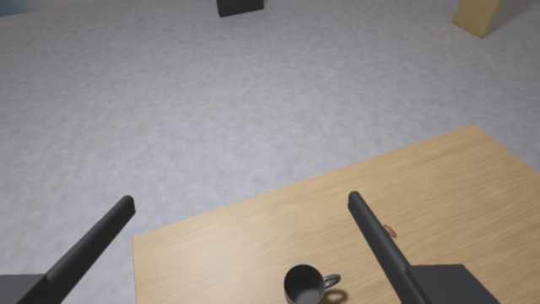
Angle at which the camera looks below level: 47 degrees
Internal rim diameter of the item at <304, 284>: 70 millimetres
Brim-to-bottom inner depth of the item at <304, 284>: 59 millimetres
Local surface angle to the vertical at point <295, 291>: 90 degrees
